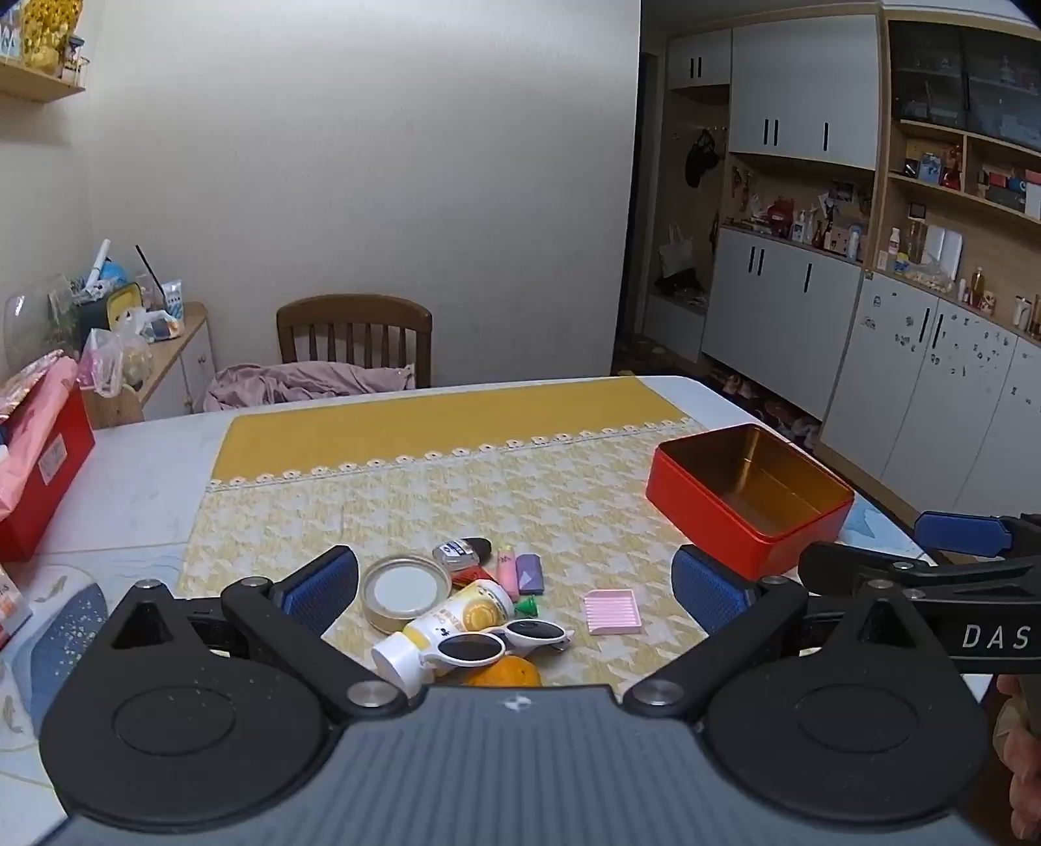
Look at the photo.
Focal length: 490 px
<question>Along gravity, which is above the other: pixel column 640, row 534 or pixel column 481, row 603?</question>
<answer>pixel column 481, row 603</answer>
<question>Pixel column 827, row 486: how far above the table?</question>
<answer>4.8 cm</answer>
